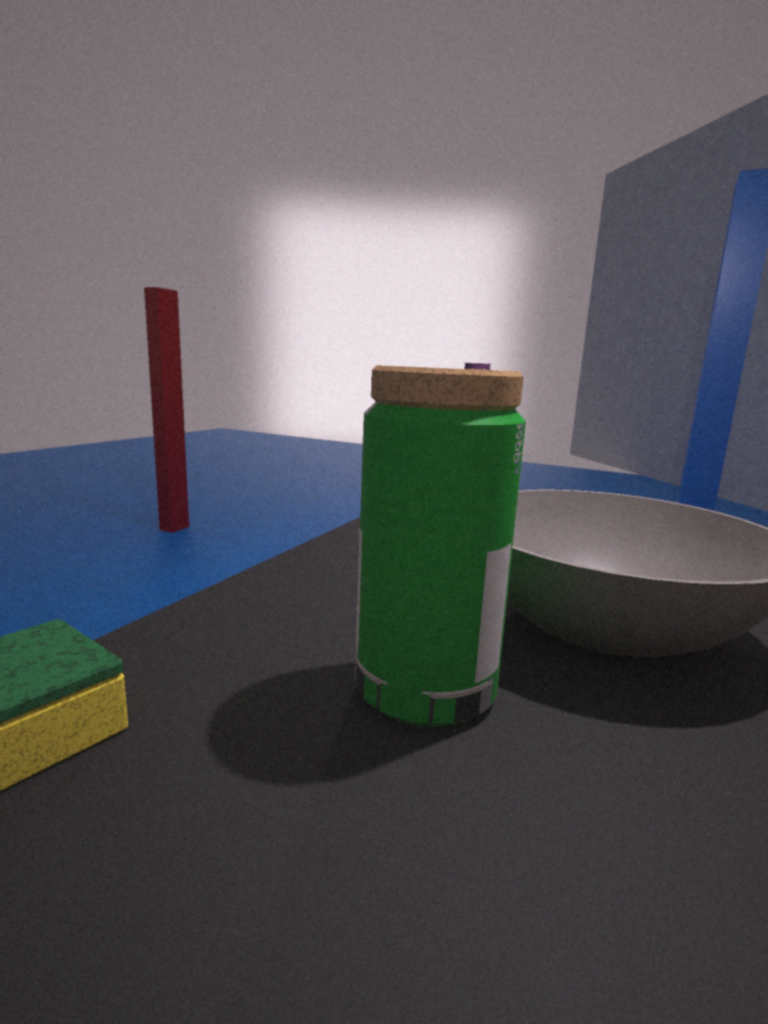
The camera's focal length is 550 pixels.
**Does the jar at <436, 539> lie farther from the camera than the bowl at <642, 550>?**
No

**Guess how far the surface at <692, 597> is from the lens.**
About 25.1 centimeters

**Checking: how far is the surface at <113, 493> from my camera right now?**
About 321.8 centimeters

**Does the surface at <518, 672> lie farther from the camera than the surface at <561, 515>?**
No

